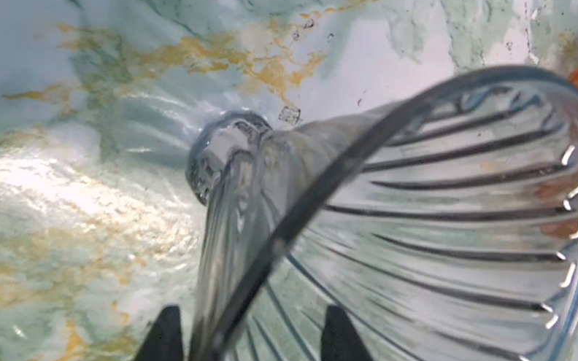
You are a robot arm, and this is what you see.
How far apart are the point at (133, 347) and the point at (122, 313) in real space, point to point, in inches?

Around 0.6 in

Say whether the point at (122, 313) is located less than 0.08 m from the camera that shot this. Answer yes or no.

No

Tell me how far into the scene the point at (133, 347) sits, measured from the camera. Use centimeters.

Around 17.5 cm

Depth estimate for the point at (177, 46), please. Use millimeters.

Around 134 mm

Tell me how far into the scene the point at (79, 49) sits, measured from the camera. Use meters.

Around 0.119 m

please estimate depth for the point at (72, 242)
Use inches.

Around 5.7 in

